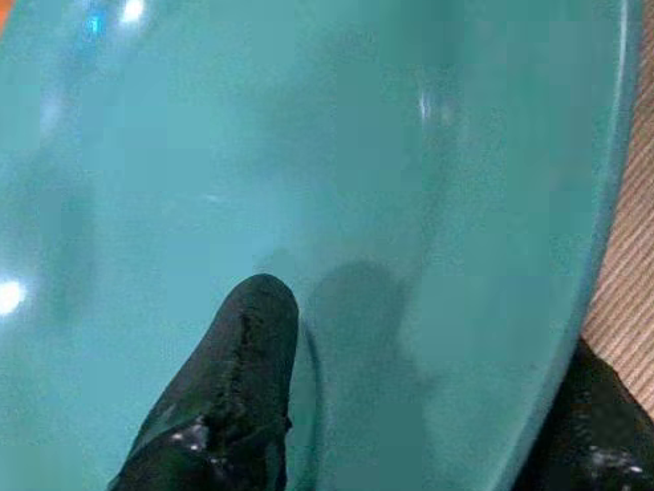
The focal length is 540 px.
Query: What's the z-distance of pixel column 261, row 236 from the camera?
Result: 122 mm.
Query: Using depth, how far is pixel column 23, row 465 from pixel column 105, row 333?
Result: 40 mm.
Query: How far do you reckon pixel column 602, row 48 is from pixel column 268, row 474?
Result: 65 mm.
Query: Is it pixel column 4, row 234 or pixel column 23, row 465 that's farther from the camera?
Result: Pixel column 4, row 234.
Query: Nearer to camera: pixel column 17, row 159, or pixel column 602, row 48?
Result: Pixel column 602, row 48.
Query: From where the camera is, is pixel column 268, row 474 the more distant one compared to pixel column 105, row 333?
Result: No.
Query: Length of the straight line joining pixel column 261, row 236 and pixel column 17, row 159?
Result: 134 mm.
